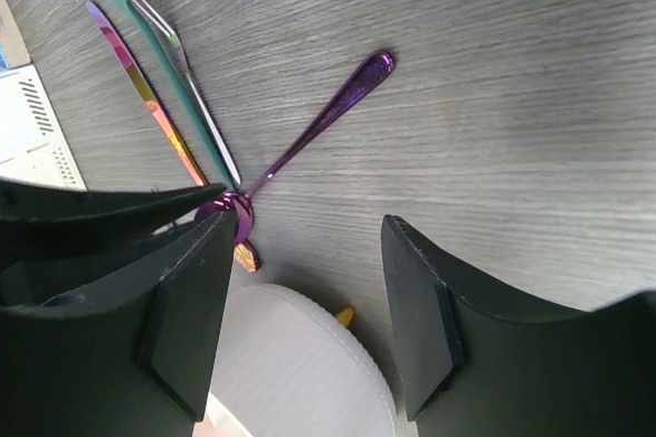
Query: What's the distance from the claw tips to the purple spoon located at (377, 67)?
Result: 0.072 m.
Query: If we only count the gripper's forward direction, how far is the slim iridescent metal utensil located at (246, 253) from the fingertips?
Result: 0.076 m.
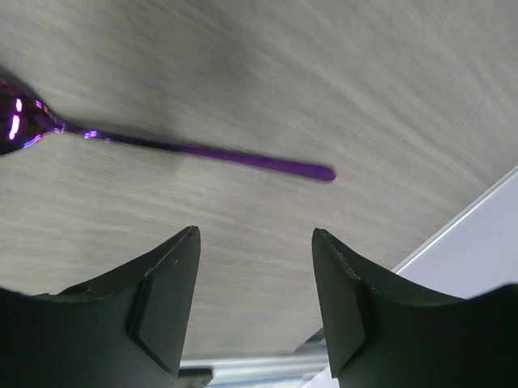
Query: What's the distance from the claw tips to the purple spoon located at (26, 119)?
Result: 0.107 m.
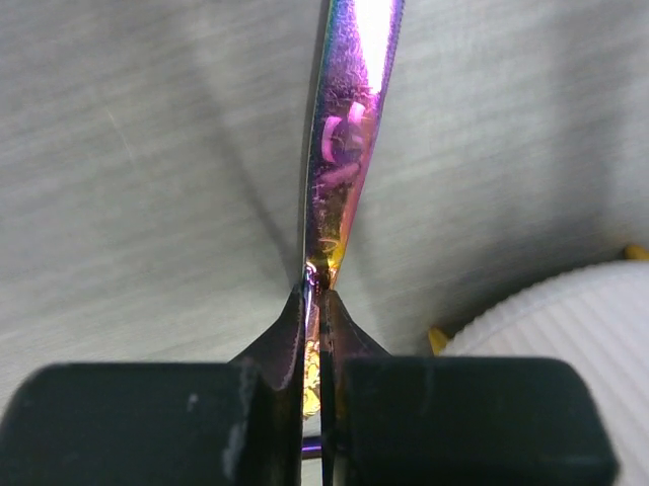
Query: What's the distance from the claw tips to the gold iridescent spoon located at (361, 34)?
Result: 0.088 m.
